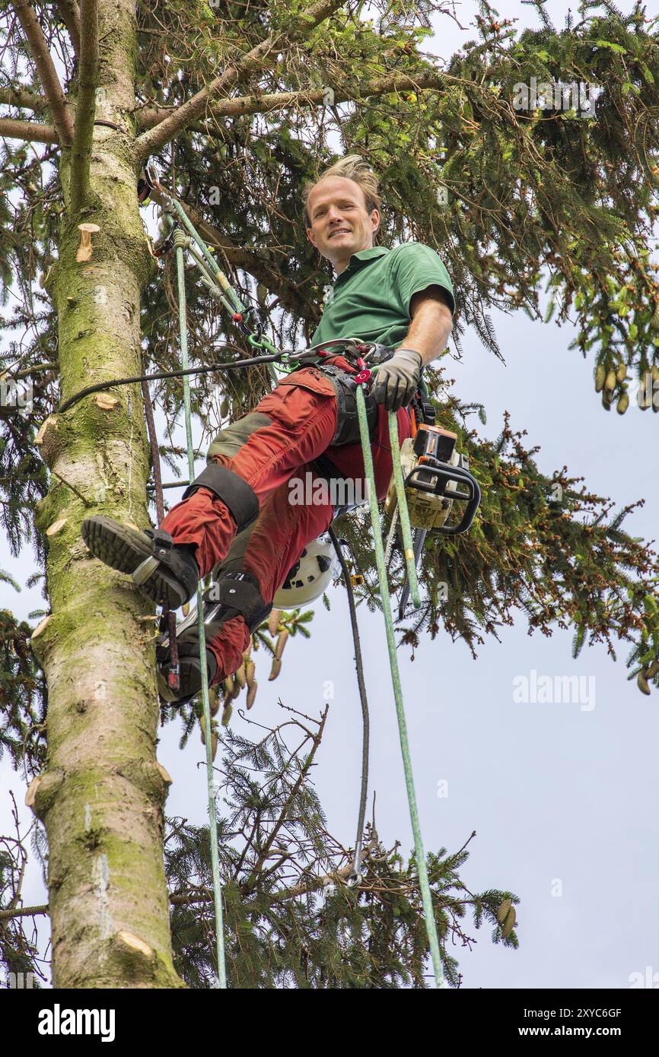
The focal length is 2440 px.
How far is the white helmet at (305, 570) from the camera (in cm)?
845.3
